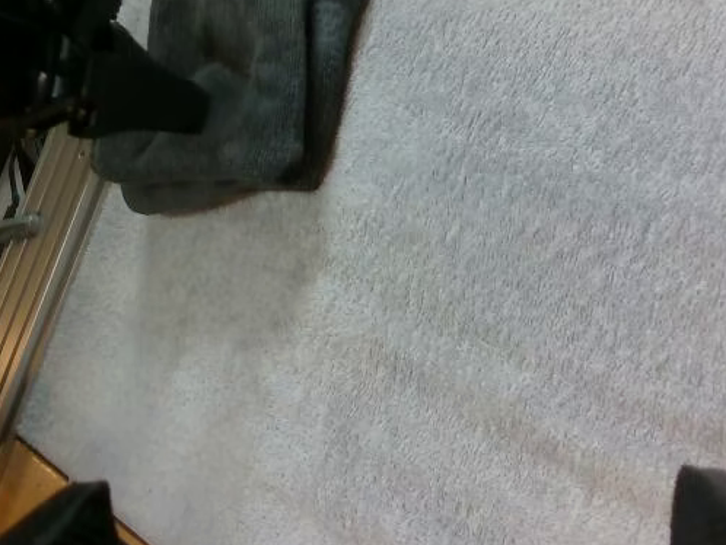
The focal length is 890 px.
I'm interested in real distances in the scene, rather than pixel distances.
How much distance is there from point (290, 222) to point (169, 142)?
8.8 centimetres

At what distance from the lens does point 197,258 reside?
0.544m

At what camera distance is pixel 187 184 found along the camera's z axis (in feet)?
1.775

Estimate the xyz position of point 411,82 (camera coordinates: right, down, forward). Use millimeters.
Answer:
(25, -99, 465)

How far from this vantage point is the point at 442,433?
0.399 meters

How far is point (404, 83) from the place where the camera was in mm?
469

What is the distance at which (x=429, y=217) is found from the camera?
435 mm

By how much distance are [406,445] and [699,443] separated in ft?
0.436

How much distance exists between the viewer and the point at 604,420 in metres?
0.353

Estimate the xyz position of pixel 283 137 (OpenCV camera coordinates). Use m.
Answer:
(-0.042, -0.072, 0.476)

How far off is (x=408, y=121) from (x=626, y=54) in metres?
0.115

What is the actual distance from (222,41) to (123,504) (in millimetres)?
280

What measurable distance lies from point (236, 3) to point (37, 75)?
0.132m

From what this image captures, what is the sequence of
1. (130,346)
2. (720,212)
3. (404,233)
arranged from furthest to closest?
1. (130,346)
2. (404,233)
3. (720,212)

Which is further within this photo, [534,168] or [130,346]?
[130,346]

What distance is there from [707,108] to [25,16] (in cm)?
29.3

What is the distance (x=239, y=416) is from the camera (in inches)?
19.10

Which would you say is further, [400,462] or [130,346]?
[130,346]

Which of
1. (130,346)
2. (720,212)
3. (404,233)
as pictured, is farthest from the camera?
(130,346)

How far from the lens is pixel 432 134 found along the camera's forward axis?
0.447 meters

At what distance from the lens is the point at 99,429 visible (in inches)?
22.25

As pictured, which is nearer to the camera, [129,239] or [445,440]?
[445,440]

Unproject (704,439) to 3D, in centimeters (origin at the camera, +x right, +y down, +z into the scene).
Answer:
(12.5, 6.1, 32.7)
